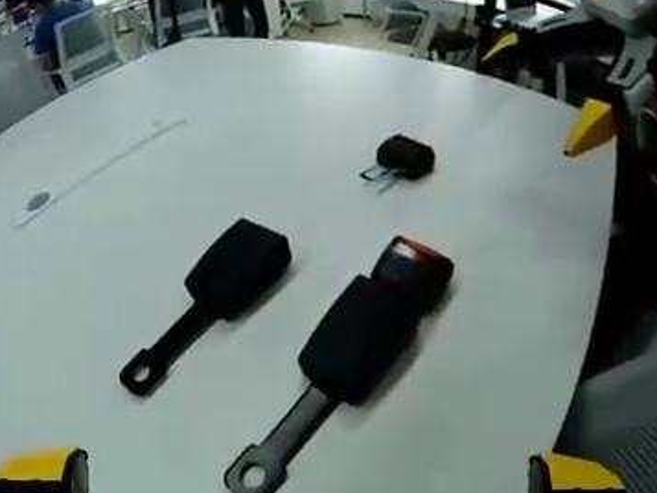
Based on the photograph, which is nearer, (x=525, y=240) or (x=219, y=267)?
(x=219, y=267)

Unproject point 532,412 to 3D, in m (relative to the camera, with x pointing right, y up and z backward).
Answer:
(0.133, -0.104, -0.209)

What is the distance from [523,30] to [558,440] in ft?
1.091

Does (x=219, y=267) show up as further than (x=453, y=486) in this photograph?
Yes

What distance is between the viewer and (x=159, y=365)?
23.6 cm

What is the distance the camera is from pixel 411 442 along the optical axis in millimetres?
203

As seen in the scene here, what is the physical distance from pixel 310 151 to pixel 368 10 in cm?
437.6

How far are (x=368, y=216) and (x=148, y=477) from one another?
269 millimetres

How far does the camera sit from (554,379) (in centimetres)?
22.4

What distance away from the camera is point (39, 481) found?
6.2 centimetres

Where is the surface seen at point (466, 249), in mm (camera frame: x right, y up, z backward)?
(115, -2, -312)

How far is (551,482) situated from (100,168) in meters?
0.525

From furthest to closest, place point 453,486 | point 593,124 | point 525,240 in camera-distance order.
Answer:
1. point 525,240
2. point 593,124
3. point 453,486

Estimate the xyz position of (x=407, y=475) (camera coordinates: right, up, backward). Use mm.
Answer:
(46, -127, -189)

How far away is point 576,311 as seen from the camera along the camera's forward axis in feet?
0.859

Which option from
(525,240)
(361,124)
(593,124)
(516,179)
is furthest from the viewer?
(361,124)

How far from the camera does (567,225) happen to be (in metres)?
0.333

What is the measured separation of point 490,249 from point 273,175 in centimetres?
22.2

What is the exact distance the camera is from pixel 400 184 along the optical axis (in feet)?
1.232

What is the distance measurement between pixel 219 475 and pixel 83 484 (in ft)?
0.437

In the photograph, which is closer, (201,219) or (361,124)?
(201,219)

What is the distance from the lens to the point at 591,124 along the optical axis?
211 mm

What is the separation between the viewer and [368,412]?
21.8 cm
